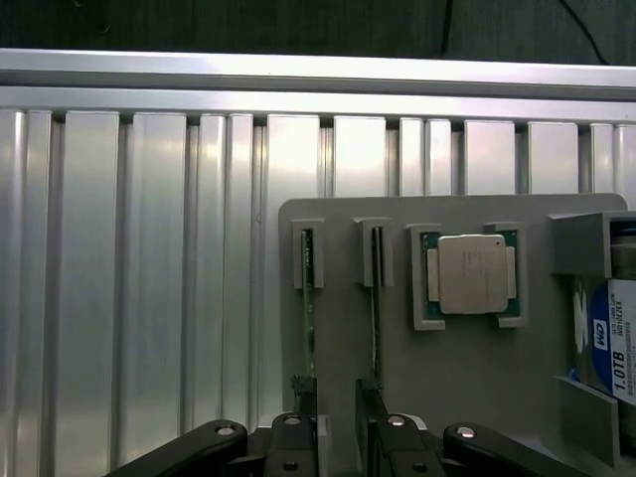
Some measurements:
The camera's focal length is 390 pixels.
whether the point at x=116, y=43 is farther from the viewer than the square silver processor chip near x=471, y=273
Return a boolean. True
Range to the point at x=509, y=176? ~236 mm.
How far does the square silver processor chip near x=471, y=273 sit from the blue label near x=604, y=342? ~74 mm.
